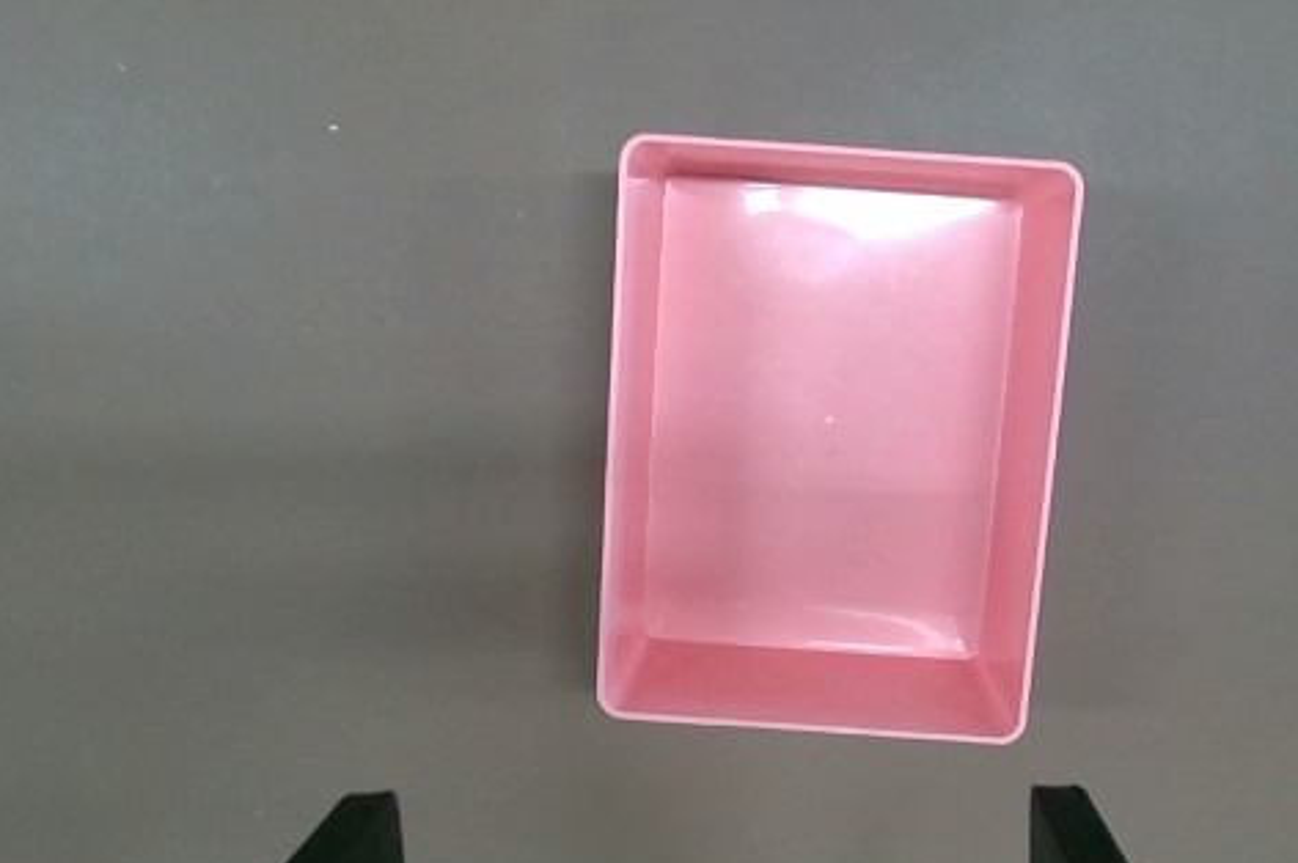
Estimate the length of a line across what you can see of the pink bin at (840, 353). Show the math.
Real size ≈ 32.7 cm
Opposite edges: (813, 728), (852, 149)
Size in the image = √((852 - 813)² + (728 - 149)²) = 580 px
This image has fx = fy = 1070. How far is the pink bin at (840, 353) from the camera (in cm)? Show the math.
Depth = focal length × real size / size in the image = 1070 × 32.7 / 580 = 60.3 cm
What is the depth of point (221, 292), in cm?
66.8
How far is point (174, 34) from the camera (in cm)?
64.1
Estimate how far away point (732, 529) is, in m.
0.687
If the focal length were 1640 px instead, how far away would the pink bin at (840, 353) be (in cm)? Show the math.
Depth = focal length × real size / size in the image = 1640 × 32.7 / 580 = 92.5 cm
